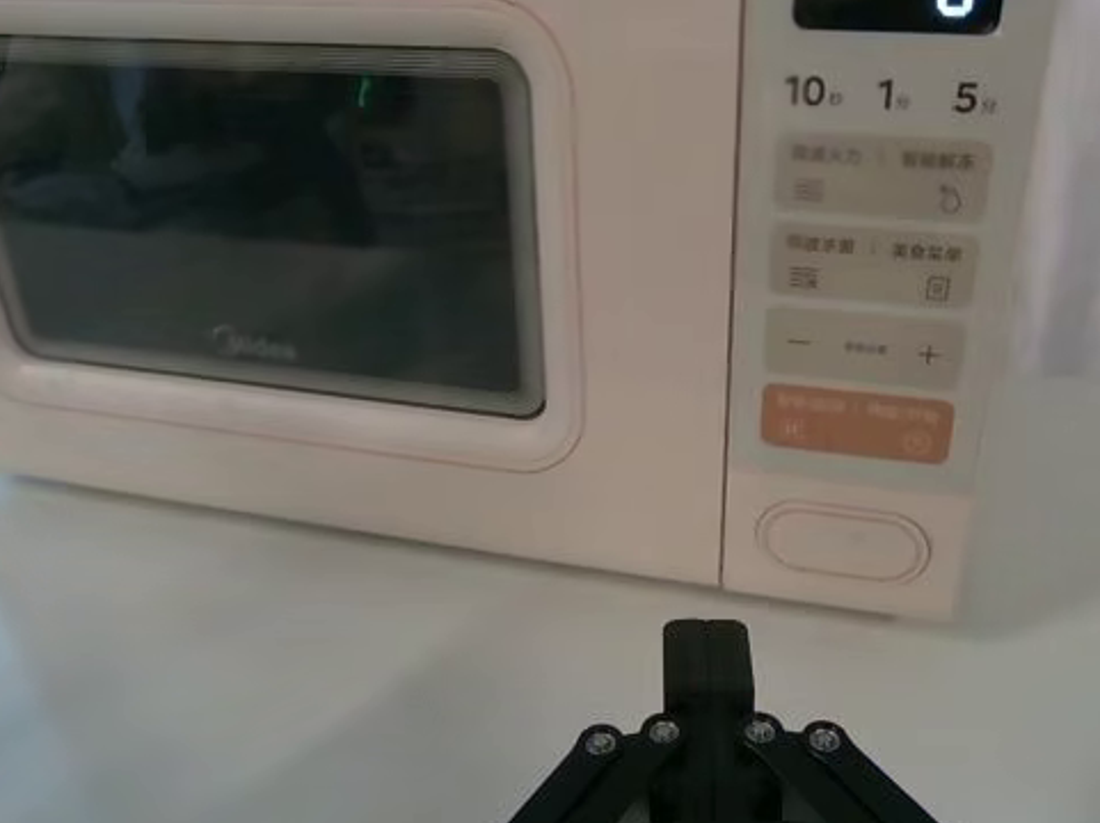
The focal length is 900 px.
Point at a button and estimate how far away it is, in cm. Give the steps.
Pixel: (872, 545)
Endpoints: (759, 532), (927, 551)
Size in the image = sqrt((927 - 759)**2 + (551 - 532)**2) = 169 px
Physical size ~ 5.6 cm
Depth = focal length * physical size / size in the image = 900 * 5.6 / 169 = 29.8 cm
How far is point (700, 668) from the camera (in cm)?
15.1
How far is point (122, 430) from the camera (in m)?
0.359
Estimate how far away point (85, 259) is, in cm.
33.5
